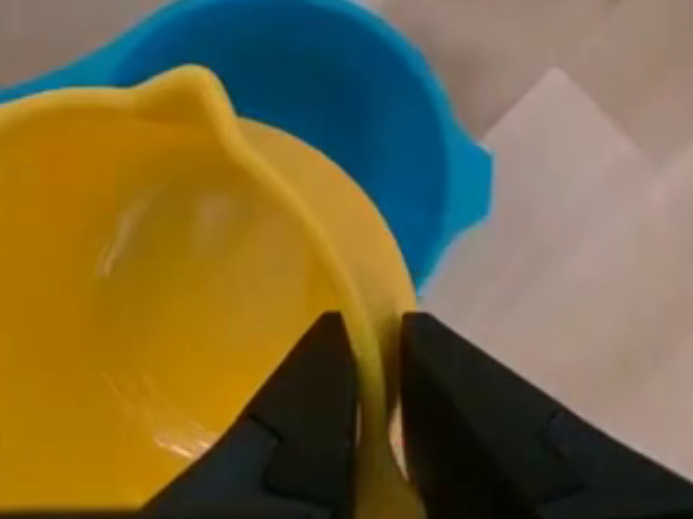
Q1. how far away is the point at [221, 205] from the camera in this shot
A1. About 122mm.

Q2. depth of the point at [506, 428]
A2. About 73mm.

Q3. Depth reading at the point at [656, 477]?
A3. About 65mm.

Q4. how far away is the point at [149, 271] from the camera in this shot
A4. About 127mm.

